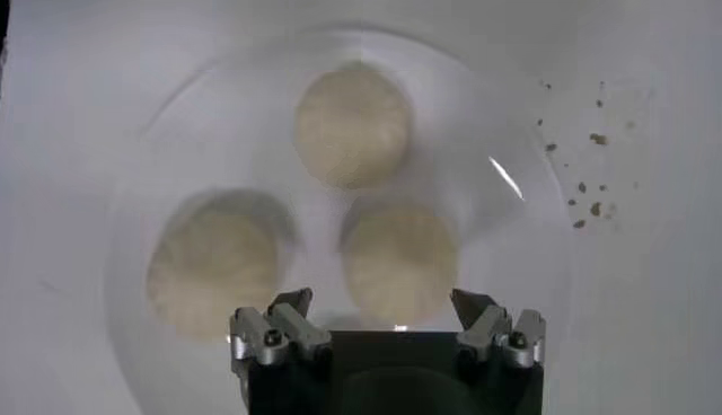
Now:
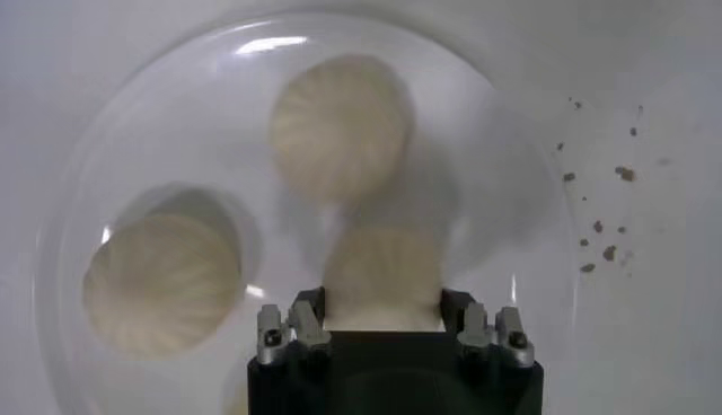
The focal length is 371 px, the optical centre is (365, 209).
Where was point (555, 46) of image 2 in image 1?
[524, 40]
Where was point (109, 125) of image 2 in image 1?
[160, 138]
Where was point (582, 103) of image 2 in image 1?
[551, 84]
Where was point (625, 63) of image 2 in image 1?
[584, 48]
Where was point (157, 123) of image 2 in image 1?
[199, 133]
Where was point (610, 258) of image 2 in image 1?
[597, 214]
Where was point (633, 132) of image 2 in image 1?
[599, 104]
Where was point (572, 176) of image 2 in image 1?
[554, 146]
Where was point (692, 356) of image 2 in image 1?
[678, 292]
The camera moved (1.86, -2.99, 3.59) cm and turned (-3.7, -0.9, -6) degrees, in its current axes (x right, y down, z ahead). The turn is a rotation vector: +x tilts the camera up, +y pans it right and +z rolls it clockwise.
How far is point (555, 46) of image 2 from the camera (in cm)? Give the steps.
Match in image 1: (524, 40)
Lens distortion: small
Corrected for the turn = (524, 40) rotated by (3.7, 0.9, 6) degrees = (555, 28)
Parallax in y = 28 - 46 = -18 px
Pixels from centre = 28 - 209 = -181 px
Depth = (focal length · move down - pixels from centre · move ahead) / parallax = (371 · (-2.99) - (-181) · 3.59) / (-18) = (-1109.29 - (-649.79)) / (-18) = -459.5 / (-18) = 25.5 cm
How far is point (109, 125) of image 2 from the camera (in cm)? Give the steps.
Match in image 1: (160, 138)
Lens distortion: small
Corrected for the turn = (160, 138) rotated by (3.7, 0.9, 6) degrees = (174, 93)
Parallax in x = 174 - 109 = 65 px
Pixels from centre = 174 - 365 = -191 px
Depth = (focal length · move right - pixels from centre · move ahead) / parallax = (371 · 1.86 - (-191) · 3.59) / 65 = (690.06 - (-685.69)) / 65 = 1375.75 / 65 = 21.2 cm
